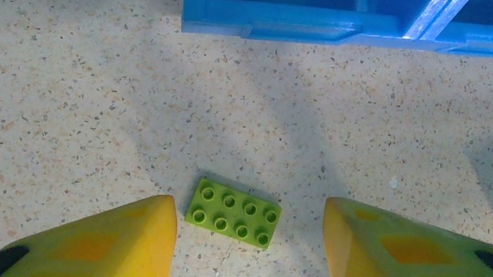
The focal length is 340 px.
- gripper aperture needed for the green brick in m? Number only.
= 0.031
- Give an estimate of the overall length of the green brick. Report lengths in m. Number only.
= 0.064
